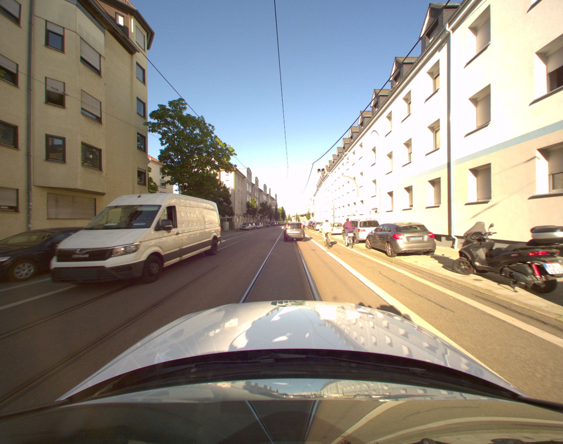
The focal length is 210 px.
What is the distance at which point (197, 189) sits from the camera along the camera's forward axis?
1816cm

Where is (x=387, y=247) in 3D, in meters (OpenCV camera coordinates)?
(4.48, 1.18, 9.26)

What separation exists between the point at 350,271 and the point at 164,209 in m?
6.07

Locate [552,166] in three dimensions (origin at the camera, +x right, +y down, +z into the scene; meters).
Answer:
(8.45, -1.71, 6.66)

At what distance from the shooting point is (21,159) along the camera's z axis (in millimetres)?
9281

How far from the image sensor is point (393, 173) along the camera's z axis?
16064 millimetres

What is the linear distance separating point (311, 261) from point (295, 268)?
117cm

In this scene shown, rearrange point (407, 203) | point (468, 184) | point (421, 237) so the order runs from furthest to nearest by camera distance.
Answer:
point (407, 203), point (468, 184), point (421, 237)

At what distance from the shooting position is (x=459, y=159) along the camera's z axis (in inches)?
389

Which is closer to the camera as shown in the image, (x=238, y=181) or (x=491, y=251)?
(x=491, y=251)

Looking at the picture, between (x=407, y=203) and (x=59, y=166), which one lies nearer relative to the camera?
(x=59, y=166)

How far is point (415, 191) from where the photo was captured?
523 inches

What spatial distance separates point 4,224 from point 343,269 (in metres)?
13.7

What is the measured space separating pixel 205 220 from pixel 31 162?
27.8 feet

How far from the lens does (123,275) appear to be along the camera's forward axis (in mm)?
5136

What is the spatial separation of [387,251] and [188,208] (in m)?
8.40

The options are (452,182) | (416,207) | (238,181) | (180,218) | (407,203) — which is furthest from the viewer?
(238,181)

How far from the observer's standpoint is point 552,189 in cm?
676

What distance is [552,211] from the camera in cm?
644

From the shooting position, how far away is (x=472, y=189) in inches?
369

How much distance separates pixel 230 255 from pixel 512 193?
11172mm

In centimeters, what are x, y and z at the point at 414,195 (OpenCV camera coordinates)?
(823, -162, 1348)

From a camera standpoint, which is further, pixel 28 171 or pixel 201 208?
pixel 28 171
